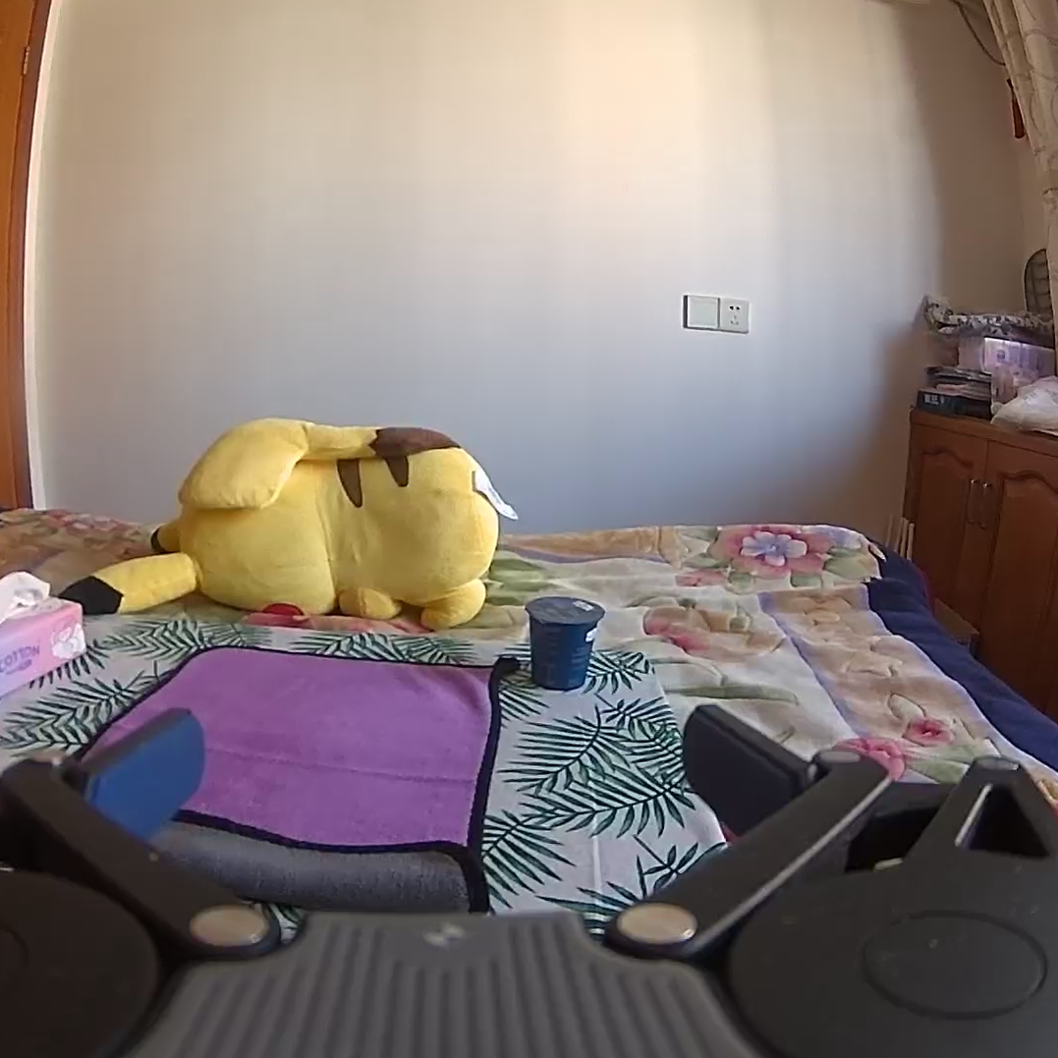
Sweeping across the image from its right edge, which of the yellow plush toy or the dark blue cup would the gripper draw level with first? the dark blue cup
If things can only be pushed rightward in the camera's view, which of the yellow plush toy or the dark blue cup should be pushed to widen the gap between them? the dark blue cup
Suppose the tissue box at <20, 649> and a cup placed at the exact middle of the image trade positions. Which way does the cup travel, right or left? left
